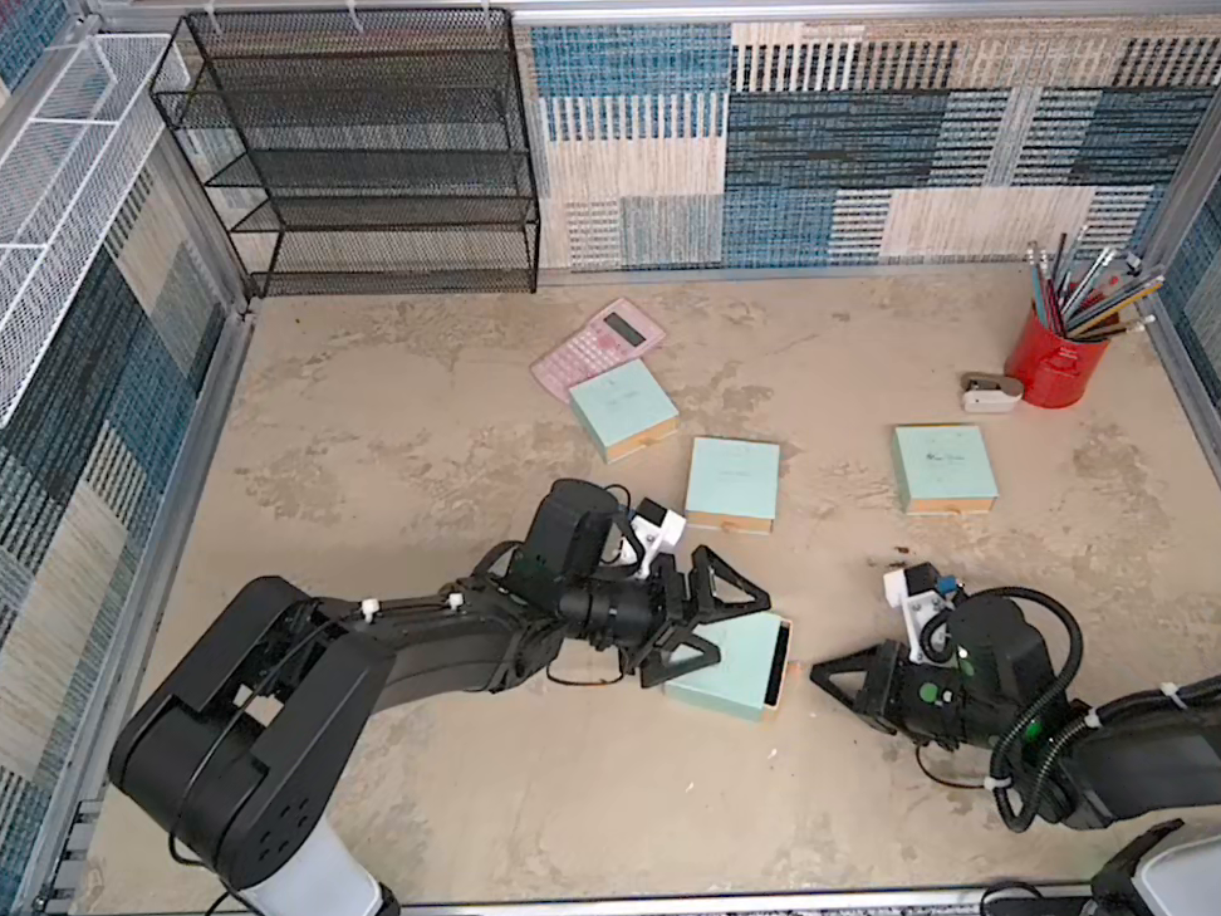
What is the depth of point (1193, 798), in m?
0.568
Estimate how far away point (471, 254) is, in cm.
123.9
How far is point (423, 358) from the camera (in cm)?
114.9
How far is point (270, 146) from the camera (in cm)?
110.8
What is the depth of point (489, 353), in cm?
115.7
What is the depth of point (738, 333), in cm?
117.5
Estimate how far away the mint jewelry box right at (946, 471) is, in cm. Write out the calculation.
Endpoints: (893, 471), (999, 471)
Actual size ≈ 11.1 cm
Apparent size = 999 - 893 = 106 px
Focal length ≈ 950 px
Distance from the camera = focal length * actual size / apparent size = 950 * 11.1 / 106 = 99.5 cm
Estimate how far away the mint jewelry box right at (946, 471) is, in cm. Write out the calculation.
Endpoints: (946, 424), (946, 518)
Actual size ≈ 10.2 cm
Apparent size = 518 - 424 = 94 px
Distance from the camera = focal length * actual size / apparent size = 950 * 10.2 / 94 = 103.1 cm
